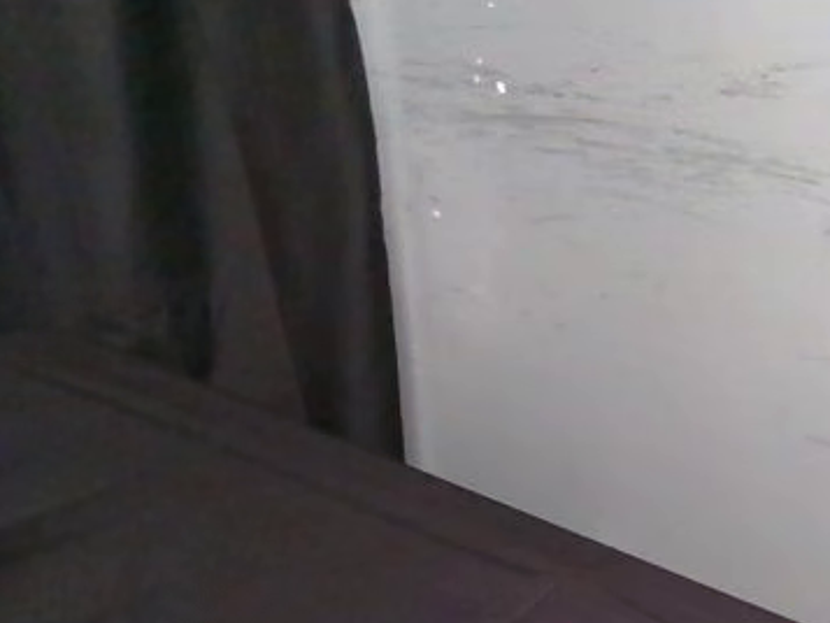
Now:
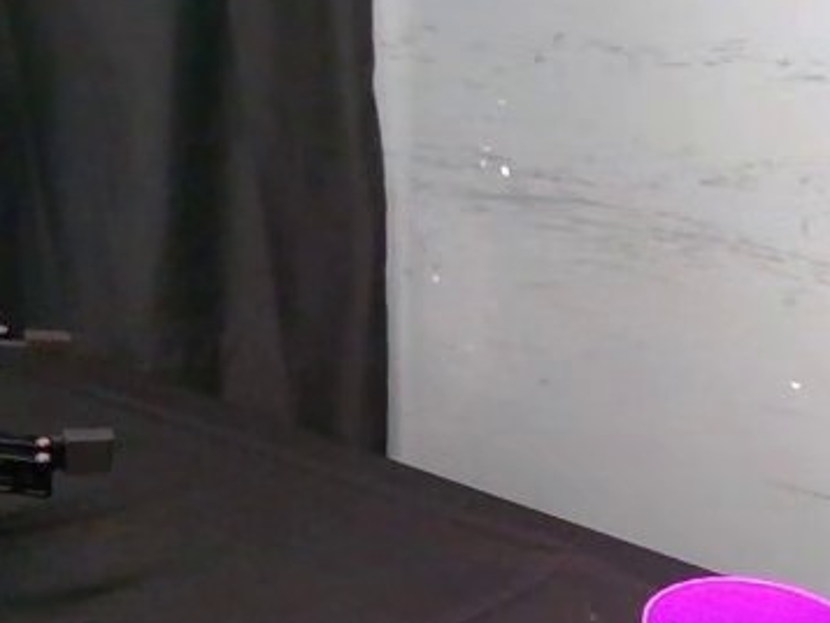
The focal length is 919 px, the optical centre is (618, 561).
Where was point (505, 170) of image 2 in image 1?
[501, 87]
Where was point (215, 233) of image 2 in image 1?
[189, 182]
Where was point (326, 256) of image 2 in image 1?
[314, 198]
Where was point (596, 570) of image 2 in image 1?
[587, 599]
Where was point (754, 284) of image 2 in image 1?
[786, 213]
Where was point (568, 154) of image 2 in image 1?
[569, 64]
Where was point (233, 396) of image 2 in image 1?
[229, 358]
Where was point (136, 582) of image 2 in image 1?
out of view
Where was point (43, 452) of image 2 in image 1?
out of view
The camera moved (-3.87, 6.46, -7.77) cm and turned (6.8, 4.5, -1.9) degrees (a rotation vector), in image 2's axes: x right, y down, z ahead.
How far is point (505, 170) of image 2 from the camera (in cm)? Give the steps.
In image 1: (501, 87)
Lens distortion: small
Corrected for the turn = (501, 87) rotated by (-6.8, -4.5, 1.9) degrees = (448, 208)
Shift in x = 448 - 505 = -57 px
Pixels from centre = 448 - 618 = -170 px
Depth = (focal length × move right - pixels from centre × move ahead) / shift = (919 × (-3.87) - (-170) × (-7.77)) / (-57) = (-3556.53 - 1320.9) / (-57) = -4877.43 / (-57) = 85.6 cm
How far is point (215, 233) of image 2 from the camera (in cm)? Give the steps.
In image 1: (189, 182)
Lens distortion: small
Corrected for the turn = (189, 182) rotated by (-6.8, -4.5, 1.9) degrees = (129, 277)
Shift in x = 129 - 215 = -86 px
Pixels from centre = 129 - 618 = -489 px
Depth = (focal length × move right - pixels from centre × move ahead) / shift = (919 × (-3.87) - (-489) × (-7.77)) / (-86) = (-3556.53 - 3799.53) / (-86) = -7356.06 / (-86) = 85.5 cm
